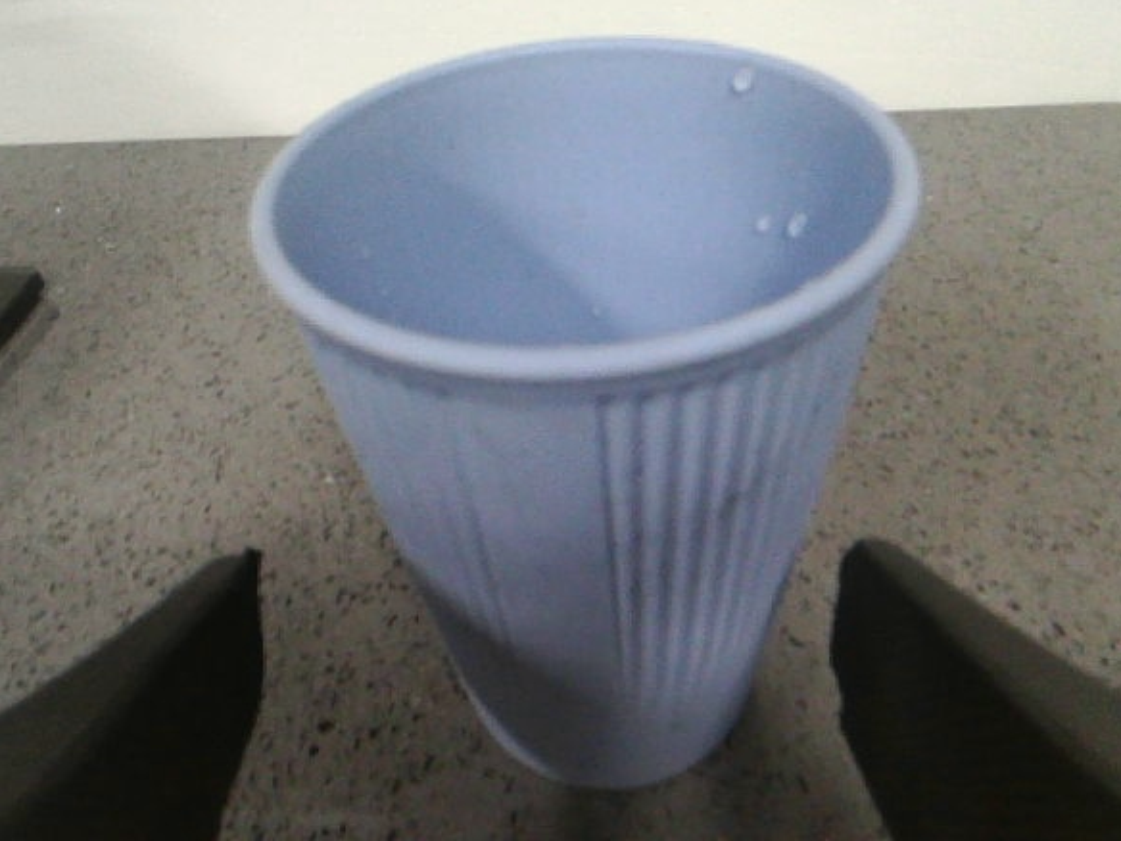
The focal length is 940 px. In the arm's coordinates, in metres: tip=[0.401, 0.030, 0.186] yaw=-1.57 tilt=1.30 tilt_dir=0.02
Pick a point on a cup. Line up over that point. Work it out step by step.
Cup: at (588, 400)
Going straight down, the gripper lands at: (561, 615)
Gap right in the image ~ 0.007 m
Gap up in the image ~ 0.000 m
Image right, in the arm's axes = (cos(yaw), sin(yaw)) = (cos(-1.57), sin(-1.57)) = (0.001, -1.000)
Image up, in the arm's axes = (-sin(yaw), cos(yaw)) = (1.000, 0.001)
Move = gap right * image right + gap up * image up = 0.007 * (0.001, -1.000) + 0.000 * (1.000, 0.001) = (0.000, -0.007) m
Target = tip + move = (0.401, 0.030) + (0.000, -0.007) = (0.401, 0.023) m
Length of the move = sqrt(0.000**2 + (-0.007)**2) = 0.007 m
Lined up already (within 0.02 m)? 0.007 < 0.02, so yes
